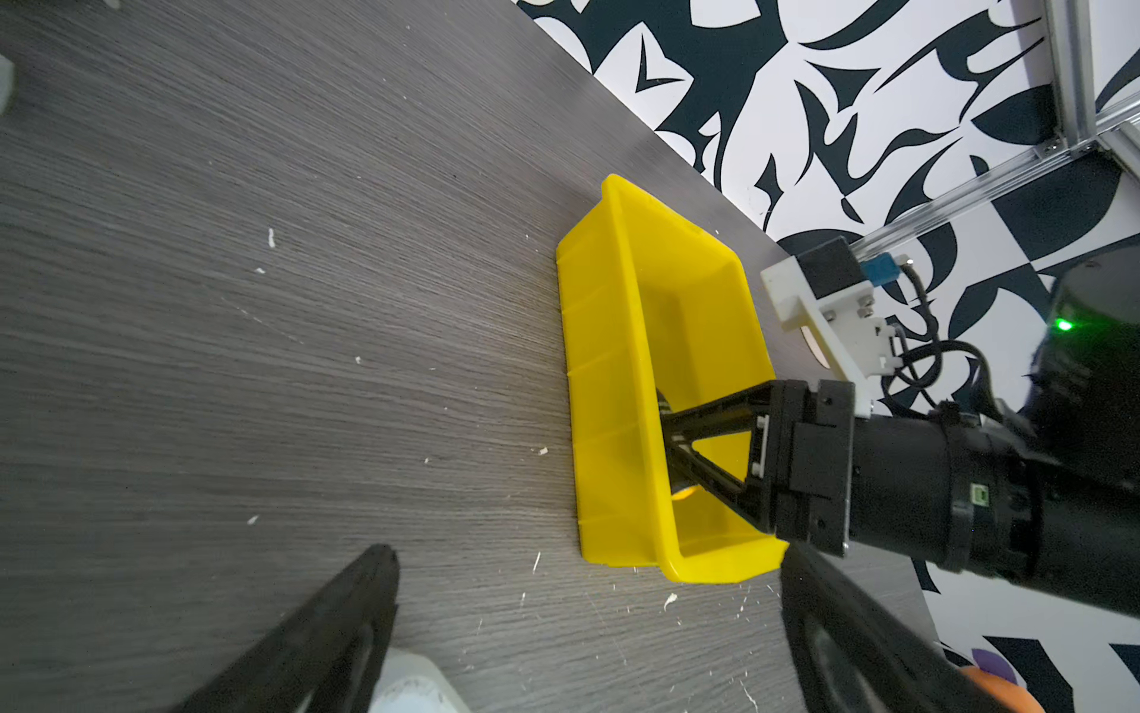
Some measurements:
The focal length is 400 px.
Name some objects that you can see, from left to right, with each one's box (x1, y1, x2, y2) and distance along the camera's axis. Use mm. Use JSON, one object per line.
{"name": "yellow plastic bin", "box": [557, 175, 786, 583], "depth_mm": 373}
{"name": "white object", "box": [761, 257, 902, 418], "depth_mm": 202}

